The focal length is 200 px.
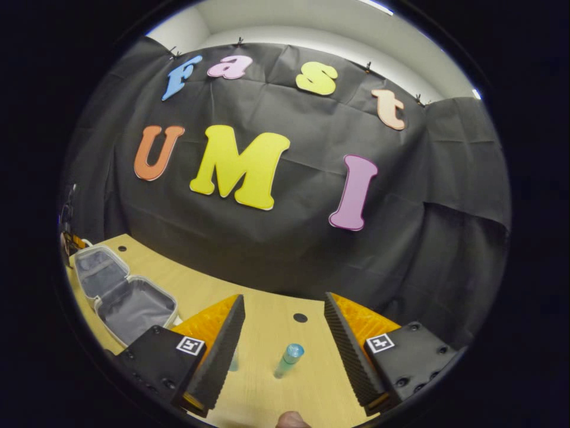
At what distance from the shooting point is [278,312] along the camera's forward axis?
64.1cm

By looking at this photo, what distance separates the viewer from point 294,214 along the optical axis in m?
0.754

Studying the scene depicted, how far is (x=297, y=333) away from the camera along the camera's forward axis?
21.28 inches

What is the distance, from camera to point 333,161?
739 mm

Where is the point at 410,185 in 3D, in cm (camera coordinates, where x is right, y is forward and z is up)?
(58.6, 77.3, 16.5)

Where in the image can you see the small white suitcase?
[126,294]

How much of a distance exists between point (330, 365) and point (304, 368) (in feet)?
0.287

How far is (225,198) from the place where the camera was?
75.2 cm

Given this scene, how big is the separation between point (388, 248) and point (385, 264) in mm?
84

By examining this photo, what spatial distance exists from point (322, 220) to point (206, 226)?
0.471 meters

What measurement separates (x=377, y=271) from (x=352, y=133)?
27.82 inches

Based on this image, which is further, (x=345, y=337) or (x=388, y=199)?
(x=388, y=199)

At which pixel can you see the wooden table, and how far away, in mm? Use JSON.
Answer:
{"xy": [266, 333], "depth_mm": 509}

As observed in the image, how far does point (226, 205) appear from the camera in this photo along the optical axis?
754mm

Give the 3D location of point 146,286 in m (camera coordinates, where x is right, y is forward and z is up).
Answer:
(-0.429, 0.447, -0.239)

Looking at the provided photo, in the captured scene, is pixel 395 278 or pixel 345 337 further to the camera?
pixel 395 278

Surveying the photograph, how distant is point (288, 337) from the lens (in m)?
0.505

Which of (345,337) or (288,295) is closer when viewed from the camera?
(345,337)

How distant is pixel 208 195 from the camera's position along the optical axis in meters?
0.748

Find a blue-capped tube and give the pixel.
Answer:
(288, 359)
